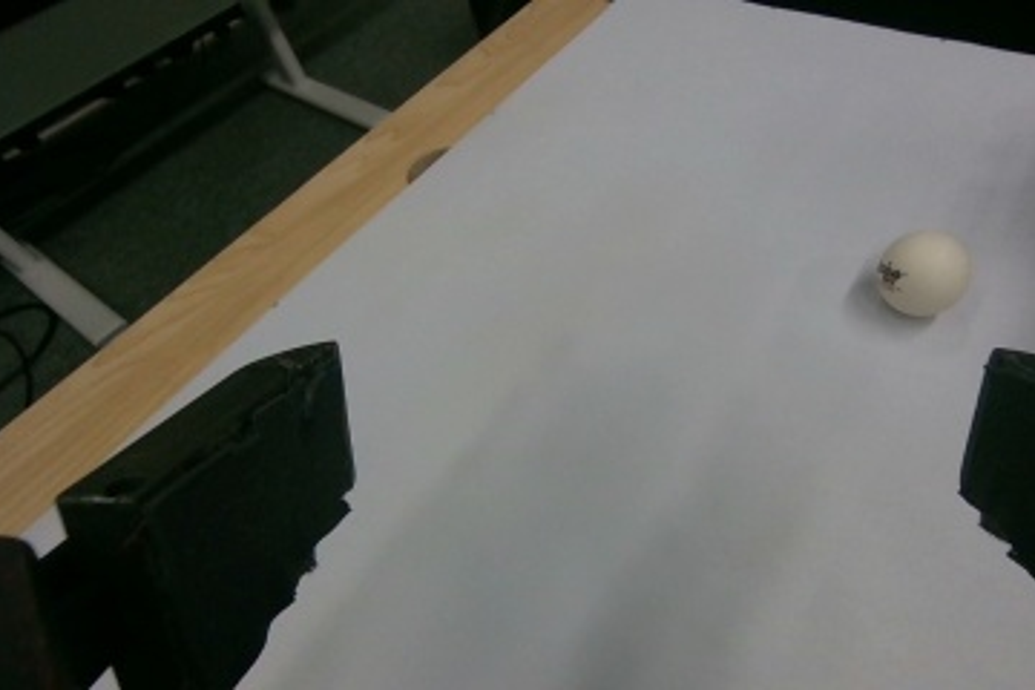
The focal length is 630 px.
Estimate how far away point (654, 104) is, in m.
0.429
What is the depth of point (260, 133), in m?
1.611
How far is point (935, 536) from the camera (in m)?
0.244
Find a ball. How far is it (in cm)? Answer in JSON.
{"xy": [921, 271], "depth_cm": 27.8}
